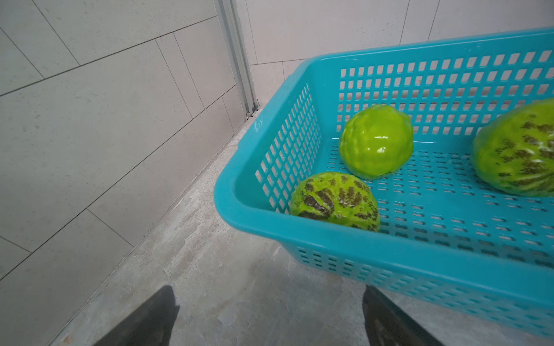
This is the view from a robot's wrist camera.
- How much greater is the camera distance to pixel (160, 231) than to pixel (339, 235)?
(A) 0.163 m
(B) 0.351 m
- A
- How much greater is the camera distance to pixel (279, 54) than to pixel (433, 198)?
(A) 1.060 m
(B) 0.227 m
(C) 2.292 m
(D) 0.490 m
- B
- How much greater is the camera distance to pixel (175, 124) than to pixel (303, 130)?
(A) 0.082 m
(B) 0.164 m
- A
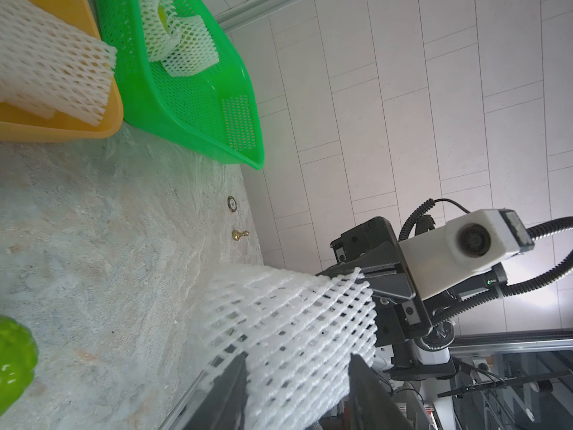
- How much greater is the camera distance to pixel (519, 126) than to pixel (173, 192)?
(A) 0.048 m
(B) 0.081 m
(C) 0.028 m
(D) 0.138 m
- D
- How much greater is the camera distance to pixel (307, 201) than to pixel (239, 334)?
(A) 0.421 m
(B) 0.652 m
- B
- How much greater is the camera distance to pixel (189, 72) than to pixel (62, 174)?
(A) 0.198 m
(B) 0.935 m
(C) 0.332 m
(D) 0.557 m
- A
